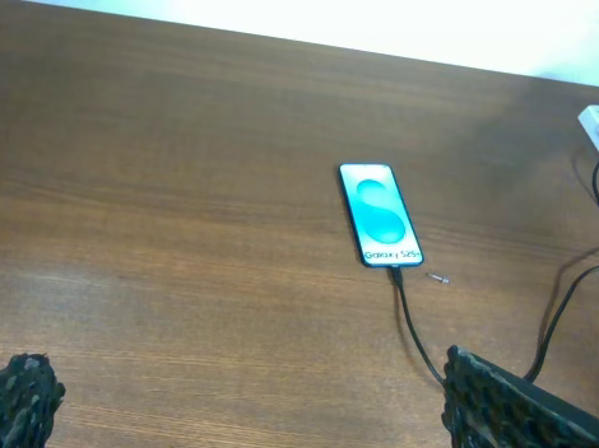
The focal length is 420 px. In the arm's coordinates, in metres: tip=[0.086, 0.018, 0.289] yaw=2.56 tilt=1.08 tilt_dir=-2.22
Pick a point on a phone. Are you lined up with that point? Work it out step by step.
Phone: at (379, 217)
Going straight down, the gripper lands: below the image
Gap right in the image ≈ 0.194 m
Gap up in the image ≈ 0.284 m
Image right, in the arm's axes = (cos(yaw), sin(yaw)) = (cos(2.56), sin(2.56)) = (-0.836, 0.549)
Image up, in the arm's axes = (-sin(yaw), cos(yaw)) = (-0.549, -0.836)
Move = gap right * image right + gap up * image up = 0.194 * (-0.836, 0.549) + 0.284 * (-0.549, -0.836) = (-0.318, -0.131) m
New position = tip + move = (0.086, 0.018) + (-0.318, -0.131) = (-0.232, -0.113) m
Length of the move = sqrt((-0.318)^2 + (-0.131)^2) = 0.344 m
Lined up (within 0.02 m)? 0.344 >= 0.02, so no
